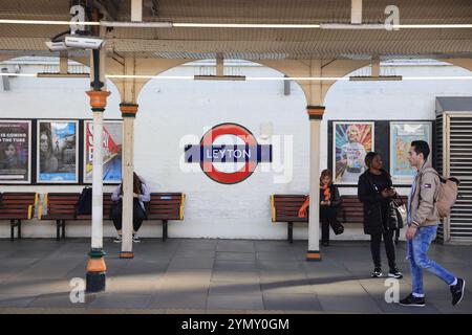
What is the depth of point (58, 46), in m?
7.074
